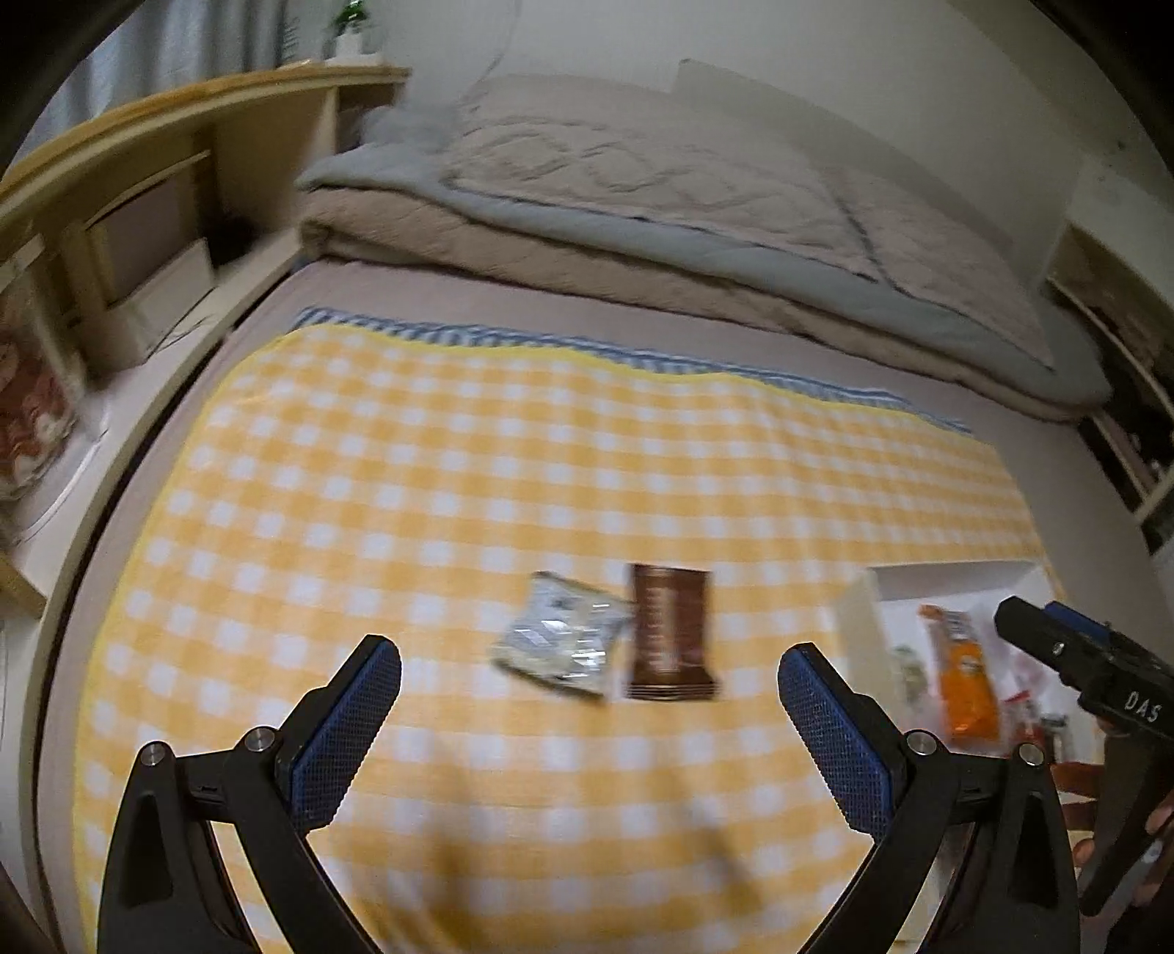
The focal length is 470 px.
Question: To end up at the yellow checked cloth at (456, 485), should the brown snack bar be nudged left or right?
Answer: Left.

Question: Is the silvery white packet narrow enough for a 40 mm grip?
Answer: No.

